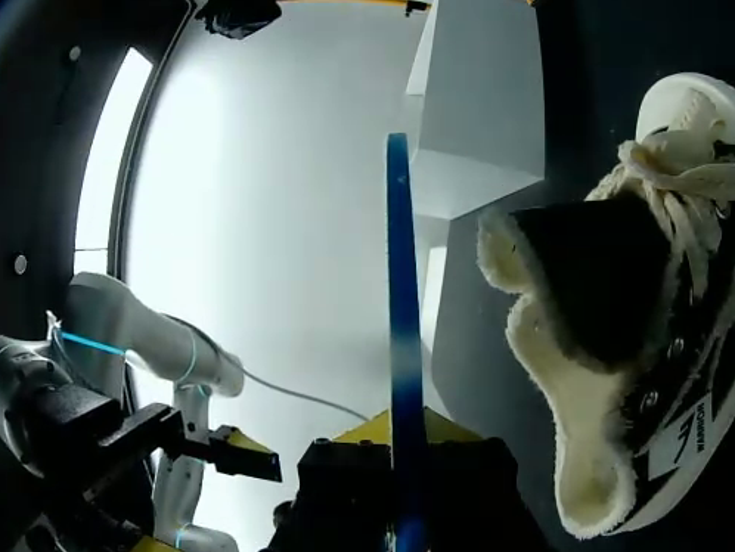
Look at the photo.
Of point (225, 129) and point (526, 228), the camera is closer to point (526, 228).
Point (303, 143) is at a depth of 1.47 m.
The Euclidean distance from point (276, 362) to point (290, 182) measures 0.92 m.
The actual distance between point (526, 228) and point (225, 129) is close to 1.83 m.
